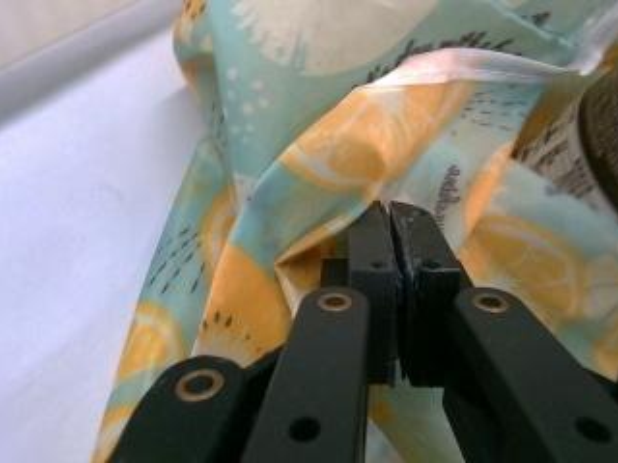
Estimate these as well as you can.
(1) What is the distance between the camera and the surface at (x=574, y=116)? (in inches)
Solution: Estimated at 4.4 inches.
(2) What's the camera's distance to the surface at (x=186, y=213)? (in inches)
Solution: Looks like 3.9 inches.
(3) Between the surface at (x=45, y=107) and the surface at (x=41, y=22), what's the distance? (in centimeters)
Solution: Somewhere around 2.1 centimeters.
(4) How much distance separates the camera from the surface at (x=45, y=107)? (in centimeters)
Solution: About 11.5 centimeters.
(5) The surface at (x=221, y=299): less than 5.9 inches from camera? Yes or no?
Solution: Yes
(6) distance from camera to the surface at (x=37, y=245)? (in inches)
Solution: I'd say 4.0 inches.
